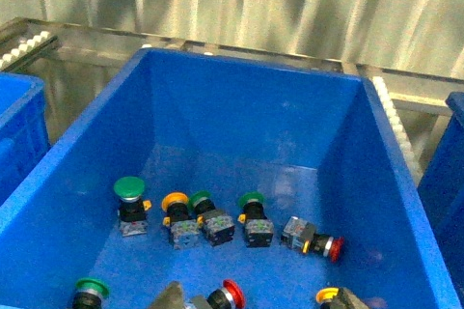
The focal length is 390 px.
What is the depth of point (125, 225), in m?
0.511
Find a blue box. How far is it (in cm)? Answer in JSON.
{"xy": [183, 121], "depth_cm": 67.1}
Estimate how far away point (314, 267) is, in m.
0.508
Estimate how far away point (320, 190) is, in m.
0.640
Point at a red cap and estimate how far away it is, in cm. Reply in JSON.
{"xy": [231, 285], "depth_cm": 44.2}
